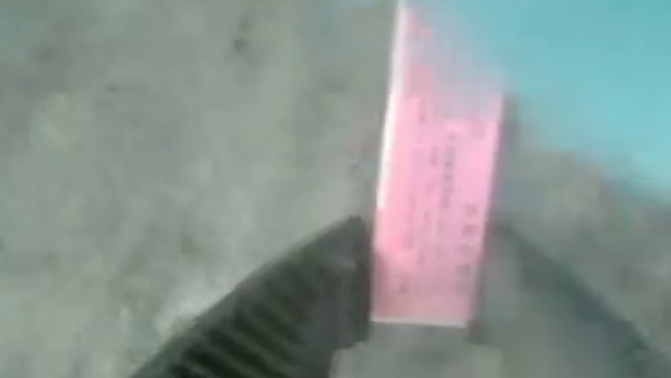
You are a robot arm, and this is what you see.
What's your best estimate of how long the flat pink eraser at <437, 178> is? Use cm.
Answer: 4.3 cm
